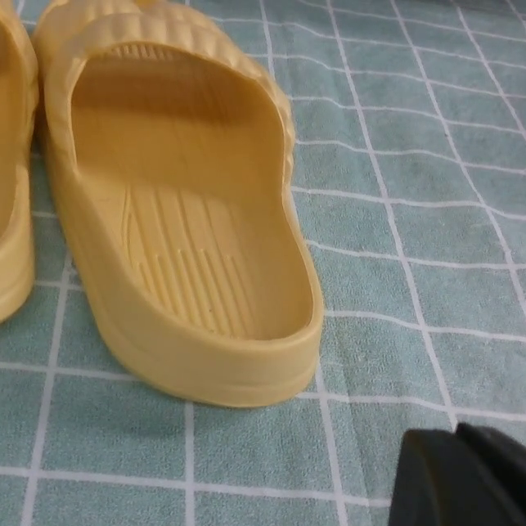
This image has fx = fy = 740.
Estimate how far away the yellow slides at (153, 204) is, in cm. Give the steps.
True size ≈ 9.3 cm
Endpoints: (60, 220), (290, 181)
Apparent size = √((290 − 60)² + (220 − 181)²) = 233 px
Depth = focal length × true size / apparent size = 740 × 9.3 / 233 = 29.5 cm
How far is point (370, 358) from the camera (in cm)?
27.1
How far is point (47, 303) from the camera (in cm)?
26.5
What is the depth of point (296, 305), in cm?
25.5
